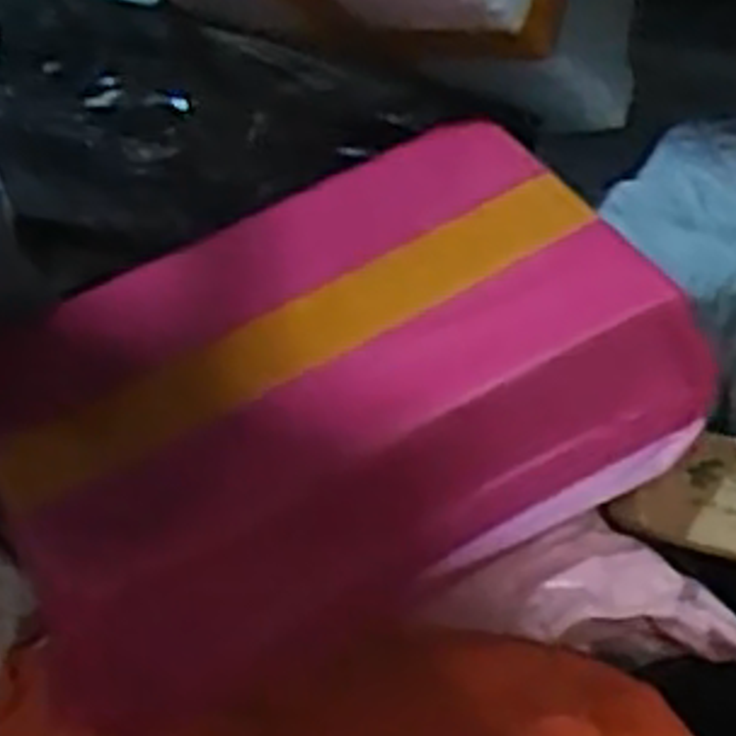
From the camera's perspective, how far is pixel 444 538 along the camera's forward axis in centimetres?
61.4

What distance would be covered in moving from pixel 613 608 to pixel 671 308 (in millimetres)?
130

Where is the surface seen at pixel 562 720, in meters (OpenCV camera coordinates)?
(0.092, 0.166, 0.712)

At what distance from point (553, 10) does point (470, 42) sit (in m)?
0.040

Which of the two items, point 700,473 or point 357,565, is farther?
point 700,473

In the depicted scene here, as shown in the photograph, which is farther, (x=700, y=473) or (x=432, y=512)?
(x=700, y=473)

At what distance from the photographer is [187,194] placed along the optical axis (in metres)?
0.757

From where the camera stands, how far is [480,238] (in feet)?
2.126

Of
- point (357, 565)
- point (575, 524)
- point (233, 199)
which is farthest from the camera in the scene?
point (233, 199)

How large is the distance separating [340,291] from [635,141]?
10.68 inches

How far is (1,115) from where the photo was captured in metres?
0.758

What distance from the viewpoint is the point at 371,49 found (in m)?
0.779

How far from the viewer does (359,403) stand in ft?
1.979

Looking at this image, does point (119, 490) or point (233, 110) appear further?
point (233, 110)

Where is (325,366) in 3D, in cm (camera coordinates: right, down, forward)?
(-1.7, 0.0, 61.2)

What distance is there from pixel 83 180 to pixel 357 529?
0.859ft

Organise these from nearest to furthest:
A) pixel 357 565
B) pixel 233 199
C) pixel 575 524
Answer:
1. pixel 357 565
2. pixel 575 524
3. pixel 233 199

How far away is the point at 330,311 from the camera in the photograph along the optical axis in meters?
0.636

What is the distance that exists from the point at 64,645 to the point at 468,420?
187mm

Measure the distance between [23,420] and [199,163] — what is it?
203mm

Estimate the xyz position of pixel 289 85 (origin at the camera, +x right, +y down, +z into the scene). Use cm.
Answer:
(-4.1, -14.2, 78.4)

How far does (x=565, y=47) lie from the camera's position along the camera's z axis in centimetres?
75.6

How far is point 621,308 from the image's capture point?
60.4 centimetres
